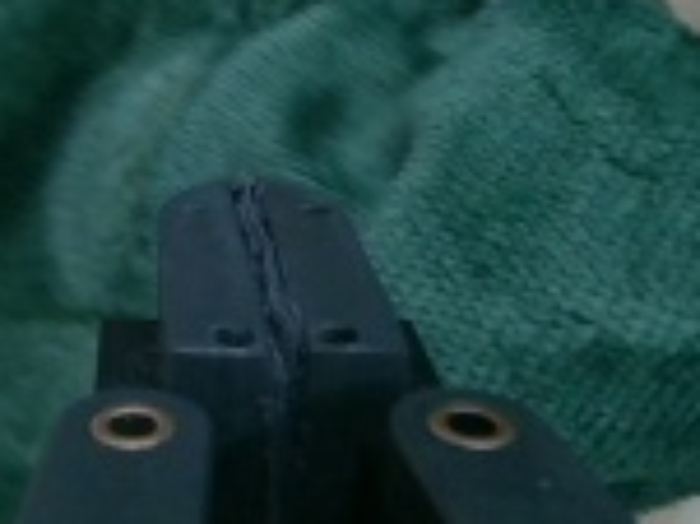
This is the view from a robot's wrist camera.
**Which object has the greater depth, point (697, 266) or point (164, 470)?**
point (697, 266)

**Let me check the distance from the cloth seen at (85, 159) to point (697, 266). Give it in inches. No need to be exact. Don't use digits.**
three inches

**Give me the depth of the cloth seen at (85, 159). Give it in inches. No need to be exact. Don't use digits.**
five inches

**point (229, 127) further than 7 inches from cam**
no

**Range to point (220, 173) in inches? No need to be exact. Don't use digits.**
five inches

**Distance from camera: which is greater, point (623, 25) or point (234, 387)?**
point (623, 25)

